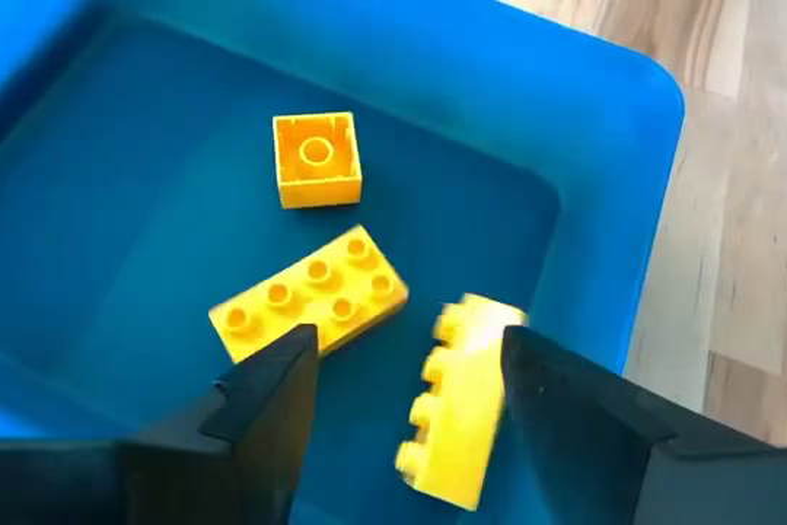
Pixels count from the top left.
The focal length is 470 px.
**Question:** Say the move that gets the fingers lined up with the blue bin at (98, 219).
**Answer:** left: 125 mm, up: 8 mm

**Question:** From the wrist cam's point of view, where is the yellow-orange studded plastic brick at (440, 461) relative to the gripper's aim, horizontally and vertically?
**Answer:** right: 10 mm, down: 49 mm

**Question:** how far is the blue bin in front of gripper along the direction its pointing
**Answer:** about 92 mm

**Question:** Determine the axial distance between the fingertips and the yellow-orange studded plastic brick at (440, 461).
**Answer:** about 18 mm

